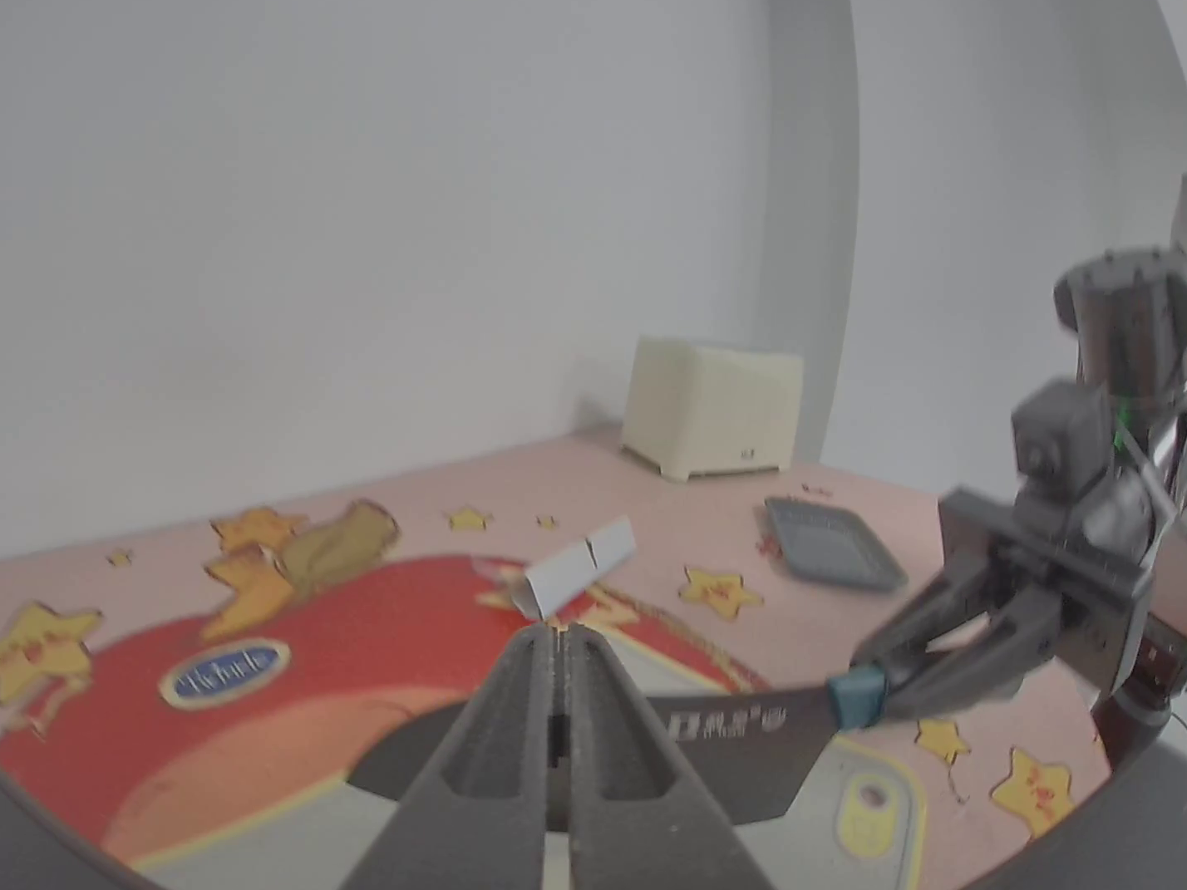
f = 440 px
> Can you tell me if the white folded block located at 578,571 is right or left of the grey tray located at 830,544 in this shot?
left
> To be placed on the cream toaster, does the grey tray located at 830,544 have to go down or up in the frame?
up
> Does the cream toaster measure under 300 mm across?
yes
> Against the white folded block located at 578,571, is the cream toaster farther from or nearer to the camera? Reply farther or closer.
farther
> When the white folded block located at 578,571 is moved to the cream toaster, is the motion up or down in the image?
up
